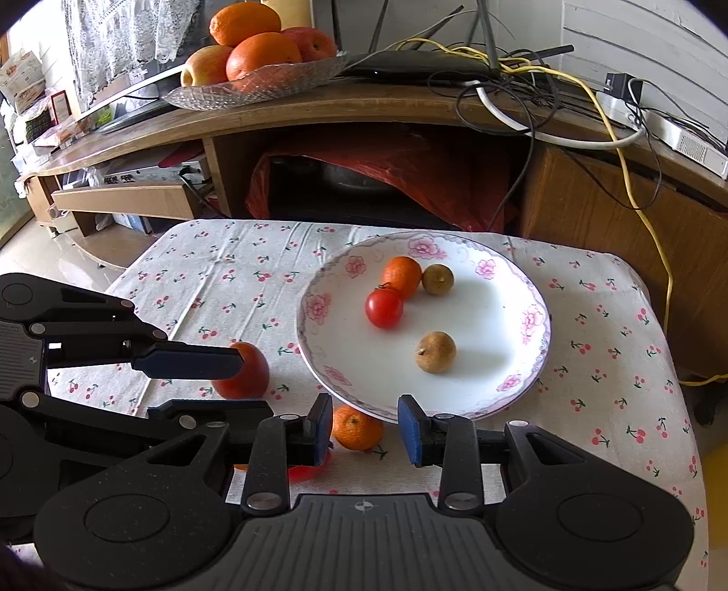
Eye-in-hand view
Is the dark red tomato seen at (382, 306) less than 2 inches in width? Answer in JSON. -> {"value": true}
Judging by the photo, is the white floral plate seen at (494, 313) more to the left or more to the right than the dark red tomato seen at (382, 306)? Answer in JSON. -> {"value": "right"}
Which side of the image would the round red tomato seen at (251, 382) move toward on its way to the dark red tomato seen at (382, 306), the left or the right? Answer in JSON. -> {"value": "right"}
